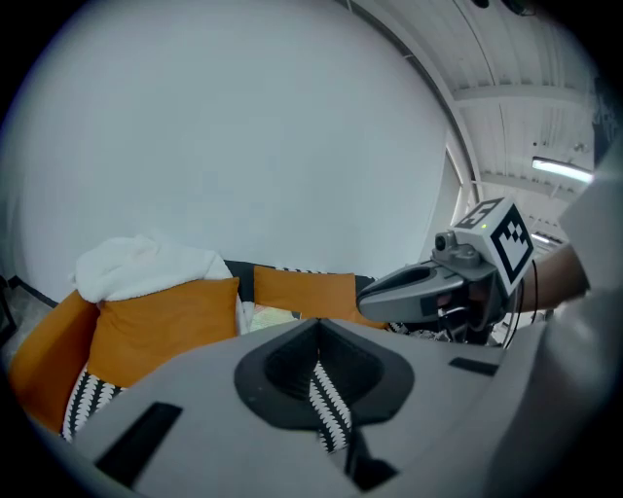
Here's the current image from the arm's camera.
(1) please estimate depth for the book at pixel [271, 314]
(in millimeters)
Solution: about 489 mm
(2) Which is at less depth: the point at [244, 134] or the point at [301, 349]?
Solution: the point at [301, 349]
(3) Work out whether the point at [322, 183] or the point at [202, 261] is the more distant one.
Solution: the point at [322, 183]
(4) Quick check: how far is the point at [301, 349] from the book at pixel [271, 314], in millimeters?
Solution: about 467 mm
